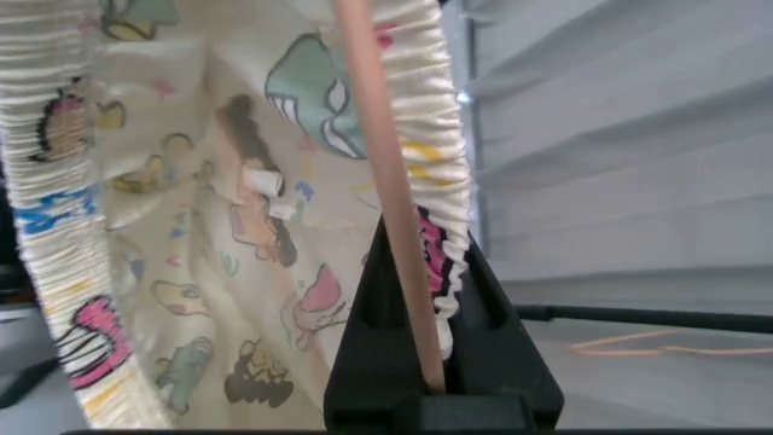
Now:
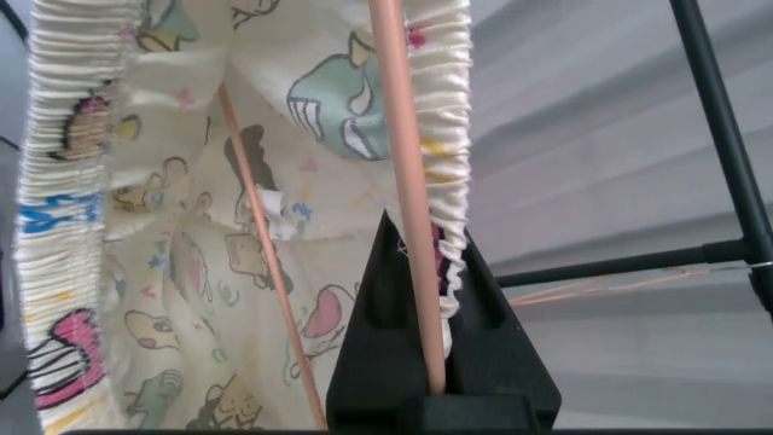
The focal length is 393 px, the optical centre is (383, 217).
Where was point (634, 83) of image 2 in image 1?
[748, 101]
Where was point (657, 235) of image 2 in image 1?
[754, 275]
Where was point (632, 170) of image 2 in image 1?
[731, 199]
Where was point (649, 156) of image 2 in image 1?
[755, 185]
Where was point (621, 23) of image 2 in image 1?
[741, 30]
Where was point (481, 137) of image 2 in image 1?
[556, 144]
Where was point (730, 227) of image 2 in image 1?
out of view
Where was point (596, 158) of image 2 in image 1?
[687, 181]
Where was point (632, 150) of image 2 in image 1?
[734, 176]
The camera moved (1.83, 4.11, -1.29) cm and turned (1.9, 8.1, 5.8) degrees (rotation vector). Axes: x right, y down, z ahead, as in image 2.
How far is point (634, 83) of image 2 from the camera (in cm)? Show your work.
Same point in image 1: (748, 101)
Lens distortion: too large to triangulate
Depth by eye ≈ 111.3 cm
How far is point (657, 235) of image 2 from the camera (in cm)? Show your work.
Same point in image 1: (754, 275)
Lens distortion: too large to triangulate
Depth by eye ≈ 105.6 cm
